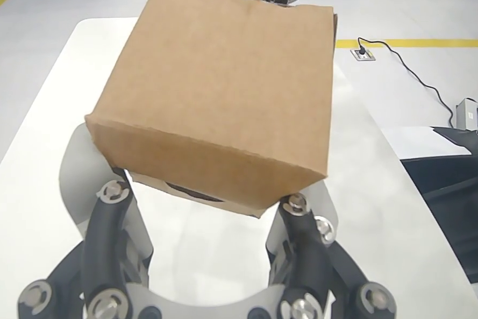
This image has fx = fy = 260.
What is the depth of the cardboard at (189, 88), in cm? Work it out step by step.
Physical size ≈ 8.1 cm
Opposite edges: (112, 71), (330, 120)
Size in pixels = √((330 − 112)² + (120 − 71)²) = 223 px
Depth = focal length × physical size ÷ size in pixels = 260 × 8.1 ÷ 223 = 9.4 cm
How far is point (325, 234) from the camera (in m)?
0.089
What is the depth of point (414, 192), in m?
0.349
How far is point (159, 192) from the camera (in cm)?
34.5
